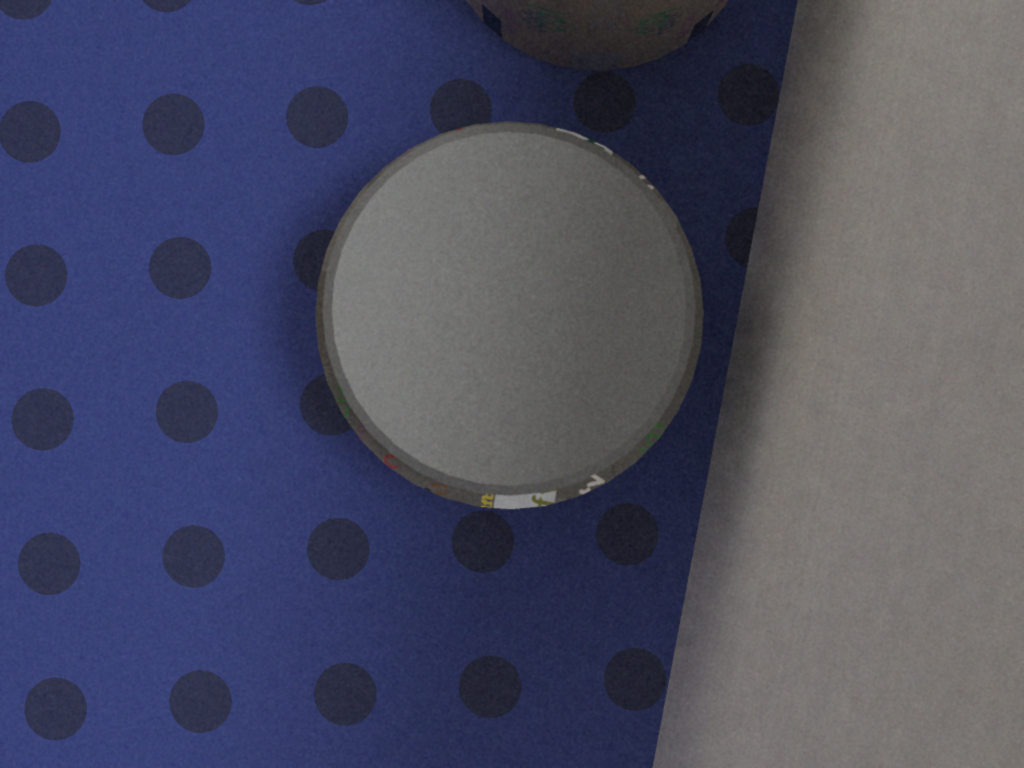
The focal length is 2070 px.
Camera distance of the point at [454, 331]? ~40.3 centimetres
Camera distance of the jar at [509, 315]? ~40.4 centimetres
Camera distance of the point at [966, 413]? ~22.1 centimetres
